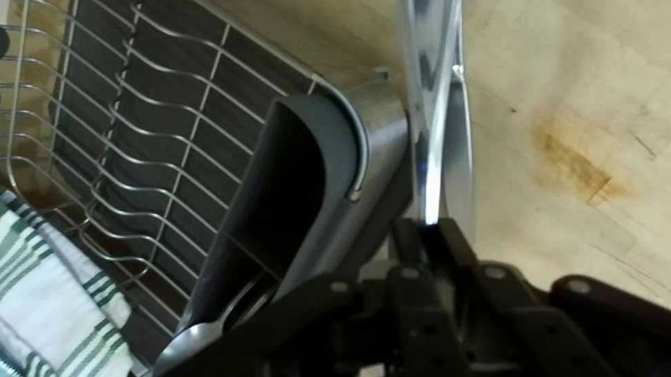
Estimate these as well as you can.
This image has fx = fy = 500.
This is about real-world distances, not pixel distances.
- Measure how far pixel (x=321, y=265) and pixel (x=531, y=78) are from each other. Answer in a sentence.
- The distance is about 19 cm.
- Which is more close to camera, pixel (x=266, y=21) or pixel (x=97, y=50)? Answer in a sentence.
- Pretty sure it's pixel (x=266, y=21).
- Estimate the camera's range to pixel (x=430, y=357). Tell me briefly.
- 9 cm.
- Judge whether pixel (x=224, y=115) lies more than 20 cm away from the camera. (Y/N)
- Y
- What's the z-distance of pixel (x=60, y=201) from the camera? Tell me briefly.
- 55 cm, roughly.
- Say the depth of pixel (x=321, y=265). Answer in a sentence.
- It's roughly 32 cm from the lens.
- Guess how far pixel (x=531, y=78) is from the lens. Answer in a sentence.
- I'd say 35 cm.
